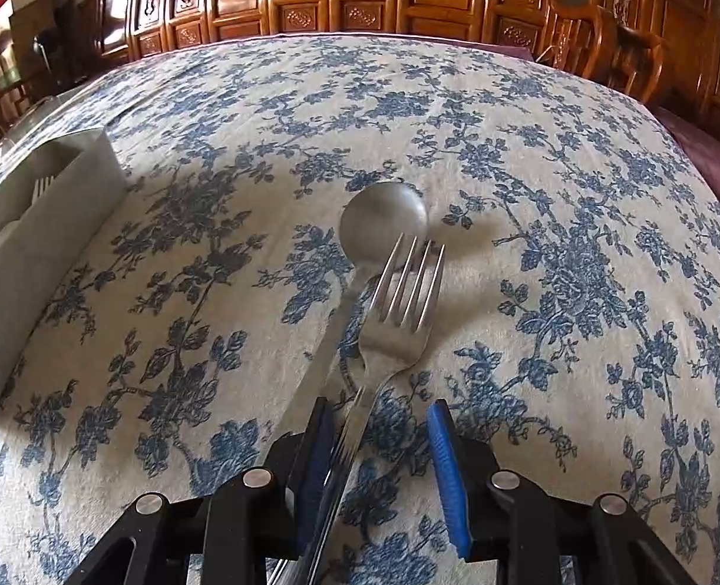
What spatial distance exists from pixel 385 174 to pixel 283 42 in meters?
0.44

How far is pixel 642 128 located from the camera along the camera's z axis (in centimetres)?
31.9

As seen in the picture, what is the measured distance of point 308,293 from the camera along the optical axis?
16.2 centimetres

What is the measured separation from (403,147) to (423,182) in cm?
4.4

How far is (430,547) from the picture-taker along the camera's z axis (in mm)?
96

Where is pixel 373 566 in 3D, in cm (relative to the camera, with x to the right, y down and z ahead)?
(0.3, 8.8, 9.3)

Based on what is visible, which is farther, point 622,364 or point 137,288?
point 137,288

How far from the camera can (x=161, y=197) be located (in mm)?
216

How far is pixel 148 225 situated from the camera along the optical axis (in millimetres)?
199

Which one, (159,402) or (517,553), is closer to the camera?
(517,553)

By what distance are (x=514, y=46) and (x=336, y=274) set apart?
113.2 centimetres

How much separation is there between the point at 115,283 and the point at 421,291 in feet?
0.55

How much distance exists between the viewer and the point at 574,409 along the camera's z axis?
123 millimetres

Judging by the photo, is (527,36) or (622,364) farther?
(527,36)

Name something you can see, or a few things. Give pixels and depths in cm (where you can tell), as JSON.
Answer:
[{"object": "tray", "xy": [18, 254]}, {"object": "metal fork", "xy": [393, 341], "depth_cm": 14.4}, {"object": "metal spoon", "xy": [383, 216], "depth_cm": 17.5}]

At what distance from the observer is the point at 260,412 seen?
128 mm

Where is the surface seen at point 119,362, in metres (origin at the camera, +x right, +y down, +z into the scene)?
(-0.113, 0.030, 0.141)

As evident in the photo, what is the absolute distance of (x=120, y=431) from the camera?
0.12m
